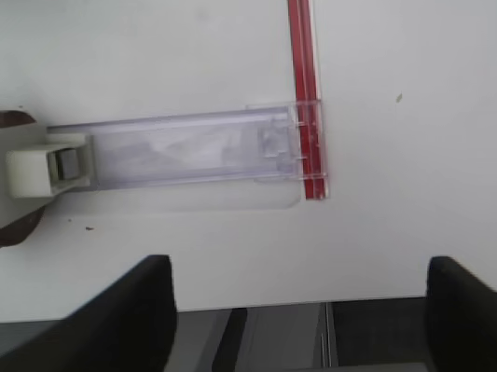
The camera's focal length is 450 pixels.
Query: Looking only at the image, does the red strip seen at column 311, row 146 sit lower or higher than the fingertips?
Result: higher
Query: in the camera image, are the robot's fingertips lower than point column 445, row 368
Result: no
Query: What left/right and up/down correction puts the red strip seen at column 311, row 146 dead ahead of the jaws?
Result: right by 0.6 cm, up by 0.1 cm
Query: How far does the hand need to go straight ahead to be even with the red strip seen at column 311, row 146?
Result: 11.3 cm
